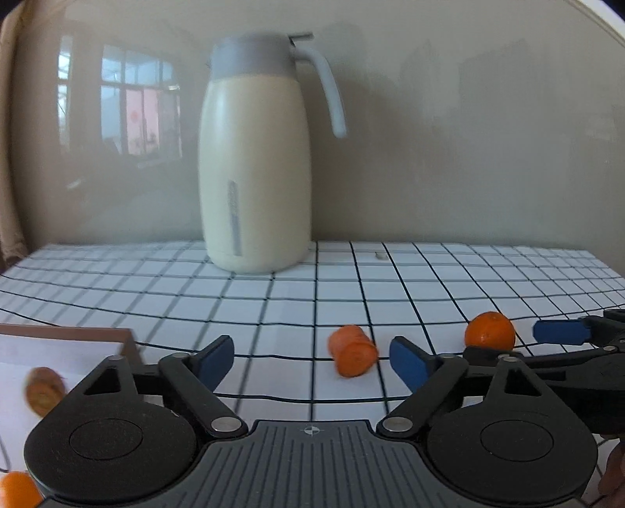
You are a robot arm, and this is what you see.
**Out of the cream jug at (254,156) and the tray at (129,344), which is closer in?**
the tray

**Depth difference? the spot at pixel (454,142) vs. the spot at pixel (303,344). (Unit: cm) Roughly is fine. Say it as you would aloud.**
fourteen centimetres

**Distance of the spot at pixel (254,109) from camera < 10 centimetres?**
nope

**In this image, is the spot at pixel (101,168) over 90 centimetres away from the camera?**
nope

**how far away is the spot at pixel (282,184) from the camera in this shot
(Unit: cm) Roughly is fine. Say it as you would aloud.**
thirty centimetres

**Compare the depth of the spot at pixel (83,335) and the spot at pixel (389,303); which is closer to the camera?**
the spot at pixel (83,335)

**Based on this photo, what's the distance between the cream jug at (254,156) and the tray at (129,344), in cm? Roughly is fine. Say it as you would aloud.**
twenty-one centimetres

